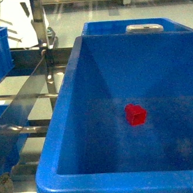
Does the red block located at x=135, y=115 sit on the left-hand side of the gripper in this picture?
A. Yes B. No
B
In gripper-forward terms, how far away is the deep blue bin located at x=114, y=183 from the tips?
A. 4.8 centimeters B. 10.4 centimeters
A
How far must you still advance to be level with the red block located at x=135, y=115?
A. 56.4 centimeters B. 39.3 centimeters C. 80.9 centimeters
B
